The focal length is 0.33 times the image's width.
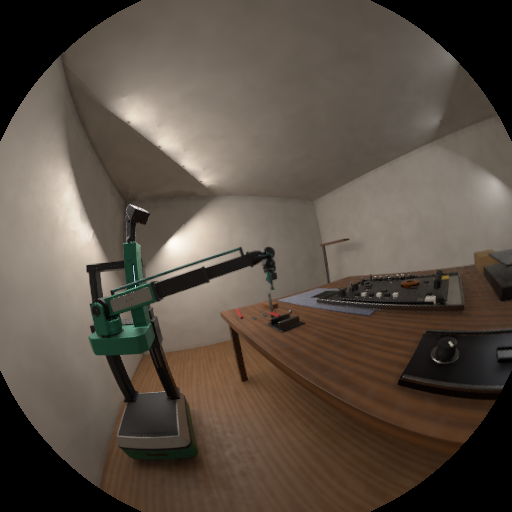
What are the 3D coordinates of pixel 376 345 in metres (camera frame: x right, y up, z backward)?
(0.424, -0.315, -0.429)

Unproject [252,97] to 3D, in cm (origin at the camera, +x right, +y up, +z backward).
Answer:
(-2.7, 121.3, -89.0)

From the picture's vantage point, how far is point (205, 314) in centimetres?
233.2

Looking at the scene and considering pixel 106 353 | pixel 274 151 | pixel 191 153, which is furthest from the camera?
pixel 274 151

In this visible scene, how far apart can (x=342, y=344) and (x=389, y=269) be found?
240.0cm

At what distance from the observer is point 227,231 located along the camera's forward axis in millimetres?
2634

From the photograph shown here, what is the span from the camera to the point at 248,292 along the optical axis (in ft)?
8.702

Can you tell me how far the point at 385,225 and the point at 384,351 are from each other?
8.202 ft

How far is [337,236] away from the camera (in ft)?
10.054

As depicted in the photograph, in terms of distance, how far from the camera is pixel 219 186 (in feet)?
7.676

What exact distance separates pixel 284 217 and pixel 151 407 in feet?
10.735

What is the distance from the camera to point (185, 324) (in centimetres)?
218.8

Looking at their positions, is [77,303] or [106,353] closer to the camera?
[106,353]

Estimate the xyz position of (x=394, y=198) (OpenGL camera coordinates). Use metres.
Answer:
(2.112, 0.877, -1.861)

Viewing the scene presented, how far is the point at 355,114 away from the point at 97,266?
2.409 meters

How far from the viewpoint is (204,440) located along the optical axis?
57.9 cm

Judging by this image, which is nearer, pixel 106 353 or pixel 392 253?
pixel 106 353

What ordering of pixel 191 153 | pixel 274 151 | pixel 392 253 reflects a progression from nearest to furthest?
pixel 191 153 < pixel 274 151 < pixel 392 253

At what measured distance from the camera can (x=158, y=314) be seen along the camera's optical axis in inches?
80.55

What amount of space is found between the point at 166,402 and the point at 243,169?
2500 millimetres

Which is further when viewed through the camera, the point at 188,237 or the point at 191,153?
the point at 188,237

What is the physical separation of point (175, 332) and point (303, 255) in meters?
2.624

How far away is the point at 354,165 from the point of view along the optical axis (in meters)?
1.994
